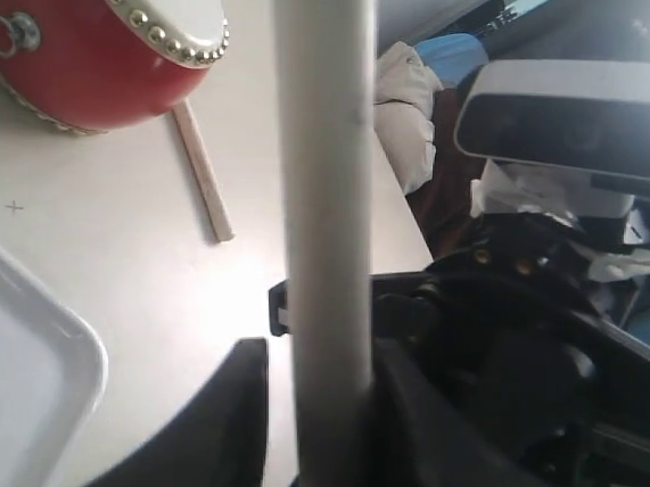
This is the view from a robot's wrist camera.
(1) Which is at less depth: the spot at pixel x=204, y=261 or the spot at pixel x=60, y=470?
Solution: The spot at pixel x=60, y=470
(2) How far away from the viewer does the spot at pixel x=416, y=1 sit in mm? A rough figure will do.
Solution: 1223 mm
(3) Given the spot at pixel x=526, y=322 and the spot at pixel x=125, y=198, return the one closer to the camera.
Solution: The spot at pixel x=526, y=322
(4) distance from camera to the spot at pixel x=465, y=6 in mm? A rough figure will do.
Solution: 1310 mm
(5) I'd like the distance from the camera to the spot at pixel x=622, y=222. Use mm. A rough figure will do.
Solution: 183 mm
